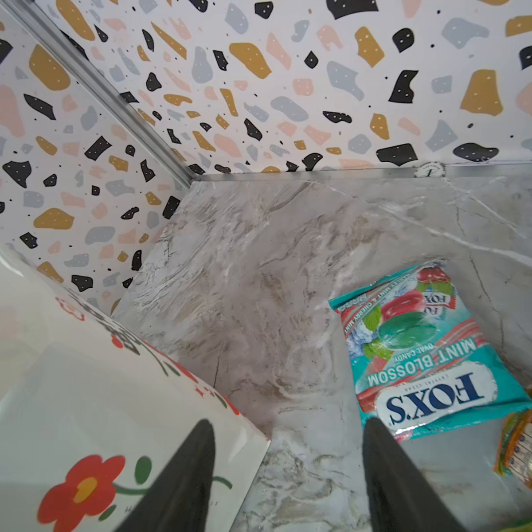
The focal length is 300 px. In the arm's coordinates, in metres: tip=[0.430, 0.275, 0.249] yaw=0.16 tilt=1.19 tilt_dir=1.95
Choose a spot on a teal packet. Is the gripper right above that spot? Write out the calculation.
Teal packet: at (435, 383)
Spot straight below the gripper: (413, 483)
Gap right in the image ≈ 0.041 m
Gap up in the image ≈ 0.063 m
Image right, in the arm's axes = (cos(yaw), sin(yaw)) = (cos(0.16), sin(0.16)) = (0.987, 0.159)
Image up, in the arm's axes = (-sin(yaw), cos(yaw)) = (-0.159, 0.987)
Move = gap right × image right + gap up × image up = 0.041 × (0.987, 0.159) + 0.063 × (-0.159, 0.987) = (0.030, 0.069) m
Target = tip + move = (0.430, 0.275) + (0.030, 0.069) = (0.460, 0.344) m
Distance to move = √(0.030² + 0.069²) = 0.075 m
Lined up (within 0.02 m)? 0.075 ≥ 0.02, so no
